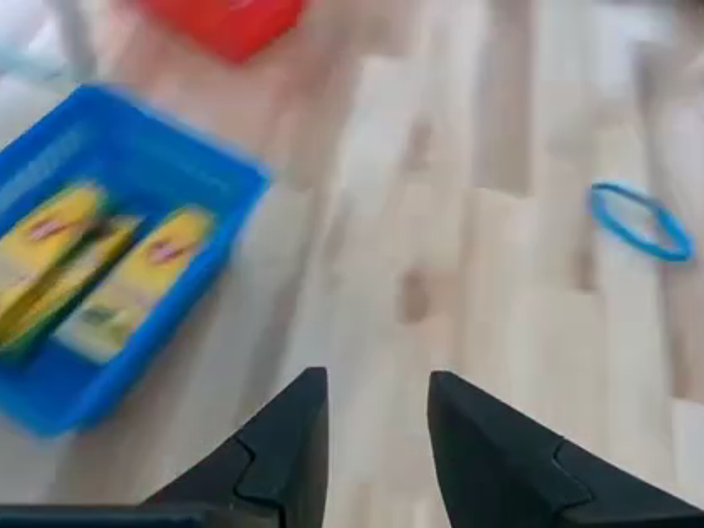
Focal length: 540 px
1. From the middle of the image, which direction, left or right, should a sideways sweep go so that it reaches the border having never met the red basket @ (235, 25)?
right
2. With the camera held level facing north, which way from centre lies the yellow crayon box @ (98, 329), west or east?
west
